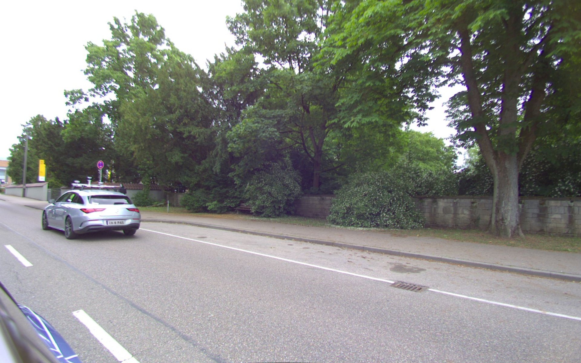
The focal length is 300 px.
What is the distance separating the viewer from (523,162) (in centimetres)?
1026

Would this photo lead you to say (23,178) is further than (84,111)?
Yes

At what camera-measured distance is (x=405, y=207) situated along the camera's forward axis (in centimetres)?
1238

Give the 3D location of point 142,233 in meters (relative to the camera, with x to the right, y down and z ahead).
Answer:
(-3.86, 1.38, 8.14)

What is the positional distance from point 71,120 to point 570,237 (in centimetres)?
3329

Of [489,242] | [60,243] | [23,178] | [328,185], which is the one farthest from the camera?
[23,178]

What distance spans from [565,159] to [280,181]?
1189 centimetres

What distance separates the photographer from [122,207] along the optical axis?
787 centimetres

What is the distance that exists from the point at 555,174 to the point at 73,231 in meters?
16.2

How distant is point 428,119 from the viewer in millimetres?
13181

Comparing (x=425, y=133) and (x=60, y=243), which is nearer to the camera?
(x=60, y=243)

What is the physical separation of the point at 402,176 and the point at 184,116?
13.2 m

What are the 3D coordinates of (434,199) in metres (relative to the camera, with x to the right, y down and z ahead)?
(6.48, 0.81, 13.20)

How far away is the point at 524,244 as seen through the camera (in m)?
8.79

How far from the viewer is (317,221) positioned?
50.4ft

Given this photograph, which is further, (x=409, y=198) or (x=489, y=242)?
(x=409, y=198)

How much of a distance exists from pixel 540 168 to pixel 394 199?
16.8 ft

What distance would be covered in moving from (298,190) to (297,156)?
12.6ft

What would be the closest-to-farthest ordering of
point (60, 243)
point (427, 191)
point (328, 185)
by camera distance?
point (60, 243) < point (427, 191) < point (328, 185)

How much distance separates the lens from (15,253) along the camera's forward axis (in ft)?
21.7

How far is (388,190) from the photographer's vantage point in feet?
41.5

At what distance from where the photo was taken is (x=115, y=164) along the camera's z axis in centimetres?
2796

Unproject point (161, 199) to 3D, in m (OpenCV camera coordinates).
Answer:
(-11.60, 1.72, 28.16)
